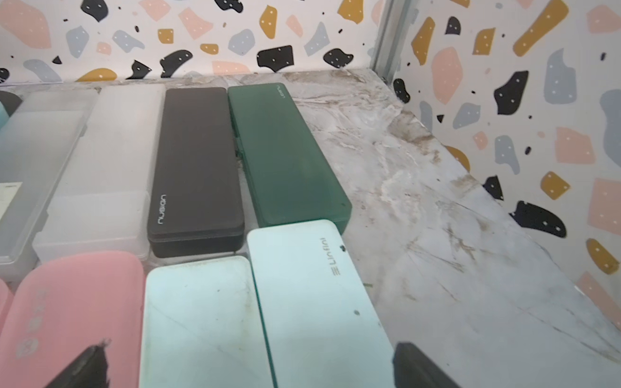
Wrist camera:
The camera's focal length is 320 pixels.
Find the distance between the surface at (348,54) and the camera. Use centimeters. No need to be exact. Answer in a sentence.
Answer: The camera sees the surface at (348,54) at a depth of 52 centimeters.
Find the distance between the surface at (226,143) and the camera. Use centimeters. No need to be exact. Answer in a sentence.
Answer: The camera sees the surface at (226,143) at a depth of 27 centimeters.
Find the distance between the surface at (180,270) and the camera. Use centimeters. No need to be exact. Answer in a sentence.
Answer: The camera sees the surface at (180,270) at a depth of 19 centimeters.
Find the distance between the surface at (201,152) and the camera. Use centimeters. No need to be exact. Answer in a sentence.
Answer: The camera sees the surface at (201,152) at a depth of 26 centimeters.
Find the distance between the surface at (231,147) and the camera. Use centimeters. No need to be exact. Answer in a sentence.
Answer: The camera sees the surface at (231,147) at a depth of 27 centimeters.
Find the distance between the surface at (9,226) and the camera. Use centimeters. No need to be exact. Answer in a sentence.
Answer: The camera sees the surface at (9,226) at a depth of 18 centimeters.
